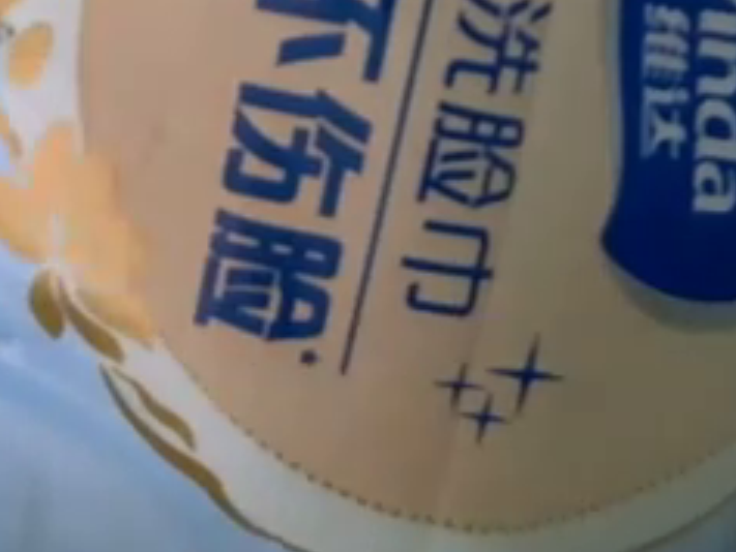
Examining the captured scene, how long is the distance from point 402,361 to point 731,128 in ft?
0.079

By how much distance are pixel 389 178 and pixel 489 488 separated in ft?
0.072

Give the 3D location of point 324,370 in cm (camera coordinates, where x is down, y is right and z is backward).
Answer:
(0.6, -0.3, -6.2)

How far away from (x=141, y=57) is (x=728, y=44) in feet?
0.112

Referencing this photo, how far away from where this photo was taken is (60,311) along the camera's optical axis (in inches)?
2.40

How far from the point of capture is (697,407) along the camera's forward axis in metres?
0.072

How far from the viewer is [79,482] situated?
0.065 meters

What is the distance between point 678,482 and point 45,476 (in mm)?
43

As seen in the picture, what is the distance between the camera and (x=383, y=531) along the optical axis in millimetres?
67

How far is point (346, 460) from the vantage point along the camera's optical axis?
0.065 metres

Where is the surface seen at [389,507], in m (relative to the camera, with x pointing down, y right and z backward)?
(0.015, 0.001, -0.066)

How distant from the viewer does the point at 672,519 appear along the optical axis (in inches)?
2.98

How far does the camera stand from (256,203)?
0.191ft

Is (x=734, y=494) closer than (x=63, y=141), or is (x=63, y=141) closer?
(x=63, y=141)

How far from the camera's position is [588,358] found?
0.067 m
